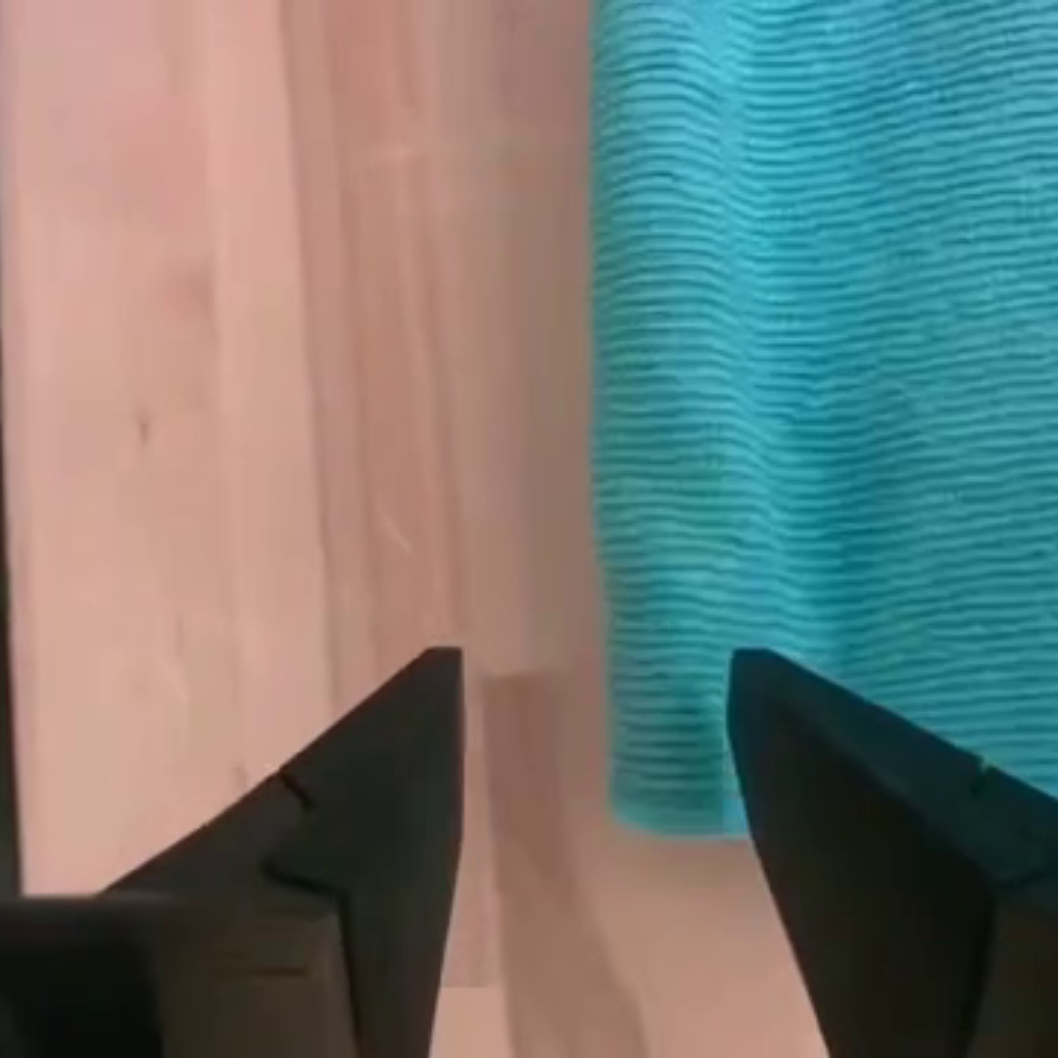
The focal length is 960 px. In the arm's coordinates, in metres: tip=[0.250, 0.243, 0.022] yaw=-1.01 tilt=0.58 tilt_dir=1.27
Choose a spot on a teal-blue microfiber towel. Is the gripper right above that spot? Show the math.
Teal-blue microfiber towel: pixel (1035, 248)
Where the gripper would land: (644, 677)
Offset right in the picture ~ 0.046 m
Offset up in the picture ~ 0.053 m
Picture right, in the arm's axes = (cos(yaw), sin(yaw)) = (cos(-1.01), sin(-1.01)) = (0.532, -0.847)
Picture up, in the arm's axes = (-sin(yaw), cos(yaw)) = (0.847, 0.532)
Move = offset right * picture right + offset up * picture up = 0.046 * (0.532, -0.847) + 0.053 * (0.847, 0.532) = (0.069, -0.011) m
New position = tip + move = (0.250, 0.243) + (0.069, -0.011) = (0.319, 0.232) m
Length of the move = sqrt(0.069**2 + (-0.011)**2) = 0.070 m
Lined up (within 0.02 m)? 0.070 >= 0.02, so no
